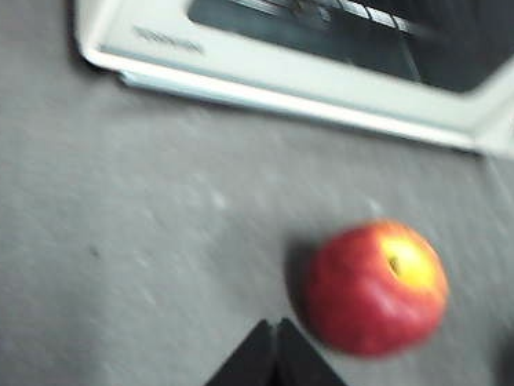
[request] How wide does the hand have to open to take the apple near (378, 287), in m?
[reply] Probably around 0.078 m.
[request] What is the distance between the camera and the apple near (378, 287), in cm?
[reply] It's about 31.4 cm away.
